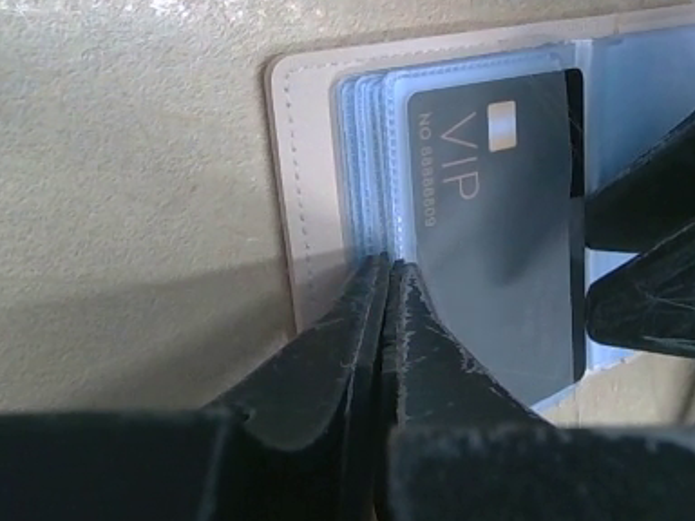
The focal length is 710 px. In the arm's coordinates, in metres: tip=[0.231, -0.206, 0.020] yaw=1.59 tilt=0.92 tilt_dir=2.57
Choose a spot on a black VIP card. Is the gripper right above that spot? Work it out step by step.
Black VIP card: pixel (495, 145)
Spot straight below the gripper: (365, 266)
Offset right in the picture ≈ 0.030 m
Offset up in the picture ≈ 0.026 m
Picture right, in the arm's axes = (cos(yaw), sin(yaw)) = (cos(1.59), sin(1.59)) = (-0.019, 1.000)
Picture up, in the arm's axes = (-sin(yaw), cos(yaw)) = (-1.000, -0.019)
Move = offset right × picture right + offset up × picture up = 0.030 × (-0.019, 1.000) + 0.026 × (-1.000, -0.019) = (-0.027, 0.030) m
Goal = tip + move = (0.231, -0.206) + (-0.027, 0.030) = (0.204, -0.176) m
Distance to move = √((-0.027)² + 0.030²) = 0.040 m
Lined up (within 0.02 m)? 0.040 ≥ 0.02, so no
